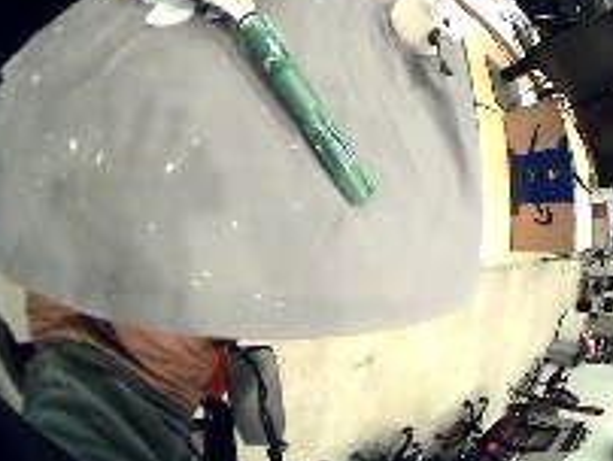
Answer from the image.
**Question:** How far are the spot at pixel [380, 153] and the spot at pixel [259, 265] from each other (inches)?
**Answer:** Around 7.9 inches.

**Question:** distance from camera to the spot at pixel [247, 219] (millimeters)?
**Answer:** Around 231 millimeters.

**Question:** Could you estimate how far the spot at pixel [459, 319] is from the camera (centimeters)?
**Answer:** Around 141.7 centimeters.

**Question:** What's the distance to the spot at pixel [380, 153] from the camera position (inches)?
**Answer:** Around 11.1 inches.

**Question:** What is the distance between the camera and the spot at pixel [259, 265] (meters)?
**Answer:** Around 0.238 meters.

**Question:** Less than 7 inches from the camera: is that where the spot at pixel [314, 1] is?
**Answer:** No.

